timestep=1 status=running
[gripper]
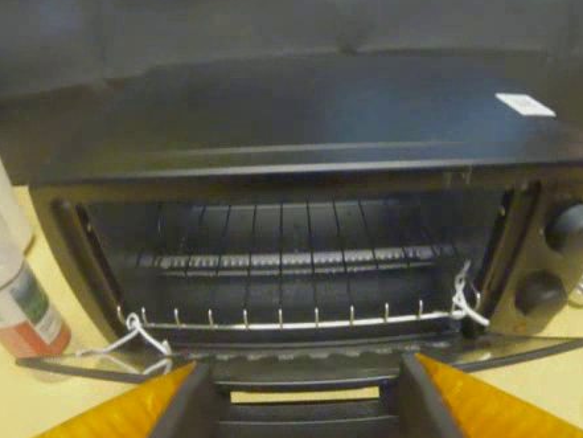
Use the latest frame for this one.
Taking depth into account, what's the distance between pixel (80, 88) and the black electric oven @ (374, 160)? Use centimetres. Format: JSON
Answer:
{"result_cm": 47.8}
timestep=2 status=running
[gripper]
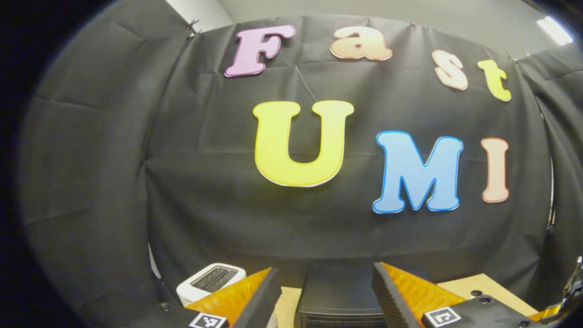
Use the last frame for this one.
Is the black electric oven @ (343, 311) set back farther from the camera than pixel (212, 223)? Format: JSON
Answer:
{"result": false}
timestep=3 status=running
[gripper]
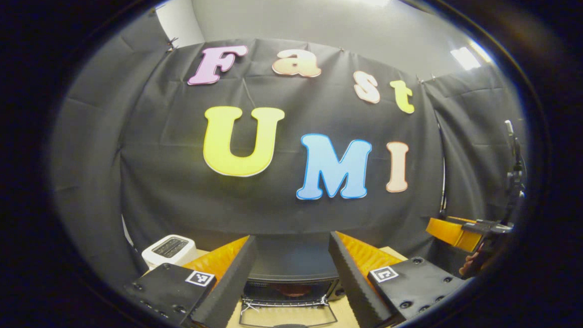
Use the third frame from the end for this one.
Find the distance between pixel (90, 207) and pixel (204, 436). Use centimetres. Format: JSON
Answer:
{"result_cm": 16.1}
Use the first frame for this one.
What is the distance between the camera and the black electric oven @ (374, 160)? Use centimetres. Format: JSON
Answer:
{"result_cm": 19.6}
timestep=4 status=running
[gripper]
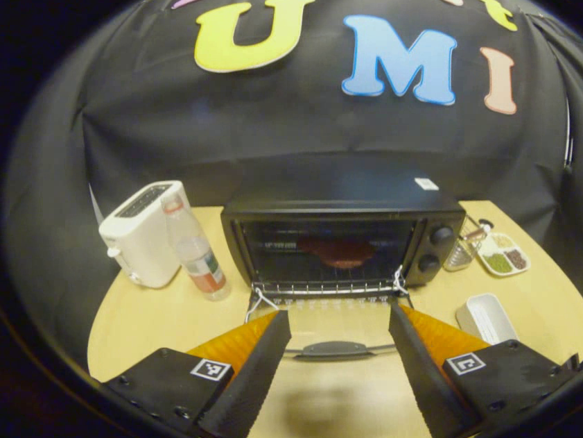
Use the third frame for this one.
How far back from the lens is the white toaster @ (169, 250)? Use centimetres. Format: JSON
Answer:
{"result_cm": 34.4}
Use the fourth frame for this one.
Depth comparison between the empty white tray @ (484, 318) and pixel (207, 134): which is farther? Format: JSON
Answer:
{"result": "pixel (207, 134)"}
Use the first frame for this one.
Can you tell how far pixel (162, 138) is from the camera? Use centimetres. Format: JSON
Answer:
{"result_cm": 23.1}
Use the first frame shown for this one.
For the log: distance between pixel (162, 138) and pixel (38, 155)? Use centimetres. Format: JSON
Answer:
{"result_cm": 46.3}
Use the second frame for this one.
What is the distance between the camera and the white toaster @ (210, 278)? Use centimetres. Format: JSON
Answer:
{"result_cm": 46.1}
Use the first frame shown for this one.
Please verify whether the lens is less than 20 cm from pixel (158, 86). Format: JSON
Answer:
{"result": false}
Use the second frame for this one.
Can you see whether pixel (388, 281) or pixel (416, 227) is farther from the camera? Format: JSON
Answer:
{"result": "pixel (416, 227)"}
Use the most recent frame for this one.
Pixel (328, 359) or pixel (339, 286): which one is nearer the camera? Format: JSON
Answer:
{"result": "pixel (328, 359)"}
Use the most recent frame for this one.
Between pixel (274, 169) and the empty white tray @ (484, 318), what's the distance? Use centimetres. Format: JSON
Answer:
{"result_cm": 51.7}
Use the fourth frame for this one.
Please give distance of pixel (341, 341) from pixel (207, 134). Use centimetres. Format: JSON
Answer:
{"result_cm": 63.2}
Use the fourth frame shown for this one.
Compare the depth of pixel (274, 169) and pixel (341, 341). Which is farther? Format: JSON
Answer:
{"result": "pixel (274, 169)"}
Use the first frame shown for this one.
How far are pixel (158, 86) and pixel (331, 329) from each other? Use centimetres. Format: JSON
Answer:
{"result_cm": 26.8}
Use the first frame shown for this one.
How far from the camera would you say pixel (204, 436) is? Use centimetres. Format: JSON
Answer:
{"result_cm": 12.6}
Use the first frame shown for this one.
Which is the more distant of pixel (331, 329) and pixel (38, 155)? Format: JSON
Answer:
{"result": "pixel (38, 155)"}
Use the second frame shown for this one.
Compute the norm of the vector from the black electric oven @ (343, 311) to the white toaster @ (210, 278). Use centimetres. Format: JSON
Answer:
{"result_cm": 37.7}
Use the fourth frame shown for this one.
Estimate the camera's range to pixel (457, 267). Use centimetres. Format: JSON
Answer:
{"result_cm": 35.6}
